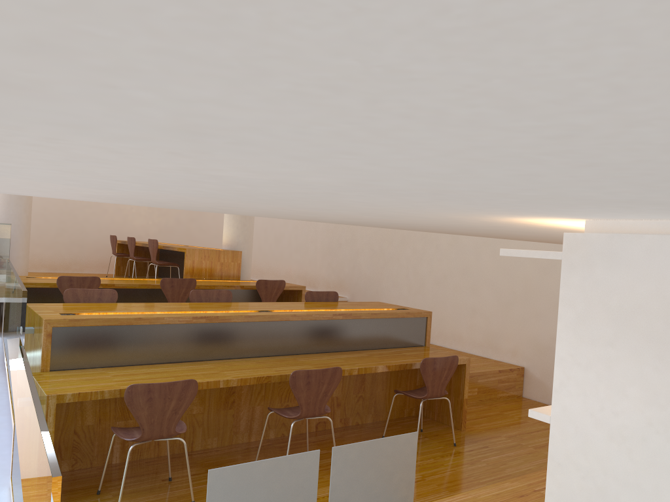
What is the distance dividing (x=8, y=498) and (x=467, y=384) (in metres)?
3.32

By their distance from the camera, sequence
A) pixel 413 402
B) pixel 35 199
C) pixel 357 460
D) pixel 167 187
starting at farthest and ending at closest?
pixel 35 199 > pixel 413 402 > pixel 357 460 > pixel 167 187

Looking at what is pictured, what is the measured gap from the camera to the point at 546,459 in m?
4.22

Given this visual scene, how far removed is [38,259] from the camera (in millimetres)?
9521

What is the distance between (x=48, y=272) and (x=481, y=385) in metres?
7.33

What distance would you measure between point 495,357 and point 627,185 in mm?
6092

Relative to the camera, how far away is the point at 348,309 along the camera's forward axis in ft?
16.4

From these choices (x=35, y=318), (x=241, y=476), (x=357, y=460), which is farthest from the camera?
(x=35, y=318)

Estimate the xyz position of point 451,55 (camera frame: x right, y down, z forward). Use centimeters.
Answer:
(5, -8, 24)

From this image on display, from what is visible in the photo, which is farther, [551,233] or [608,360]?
[551,233]

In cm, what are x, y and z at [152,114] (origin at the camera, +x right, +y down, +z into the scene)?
(-13, -9, 40)

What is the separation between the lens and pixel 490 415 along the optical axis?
208 inches

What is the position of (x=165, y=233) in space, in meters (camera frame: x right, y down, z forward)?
(-3.13, -0.32, 10.73)

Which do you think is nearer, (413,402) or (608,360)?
(608,360)

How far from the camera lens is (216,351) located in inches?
160

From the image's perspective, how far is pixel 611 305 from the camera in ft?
3.50

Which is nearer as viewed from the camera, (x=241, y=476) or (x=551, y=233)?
(x=551, y=233)

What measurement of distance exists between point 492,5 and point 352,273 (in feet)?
27.6

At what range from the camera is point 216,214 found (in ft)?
37.1

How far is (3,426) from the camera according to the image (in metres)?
4.12

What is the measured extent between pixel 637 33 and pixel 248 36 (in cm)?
14

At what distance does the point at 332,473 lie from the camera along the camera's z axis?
2.28m

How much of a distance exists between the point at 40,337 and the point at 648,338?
339cm
